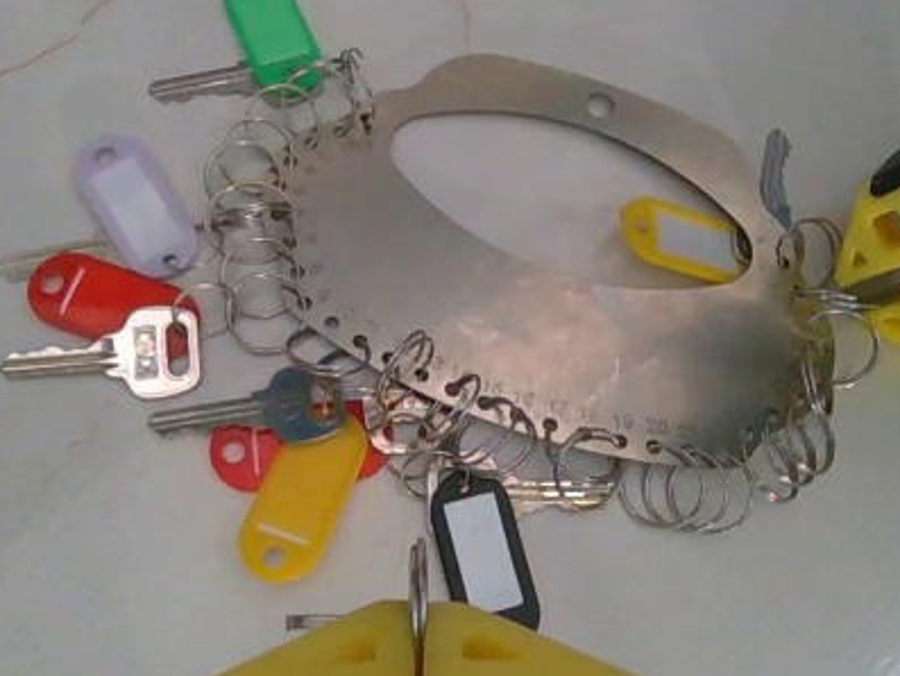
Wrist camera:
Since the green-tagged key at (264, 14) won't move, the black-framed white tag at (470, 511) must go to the left in the image to meet it.
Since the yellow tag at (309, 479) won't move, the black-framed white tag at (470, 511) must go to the left in the image to meet it.
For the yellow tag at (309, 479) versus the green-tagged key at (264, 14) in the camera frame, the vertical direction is down.
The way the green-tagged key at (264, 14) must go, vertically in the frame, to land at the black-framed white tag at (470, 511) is down.
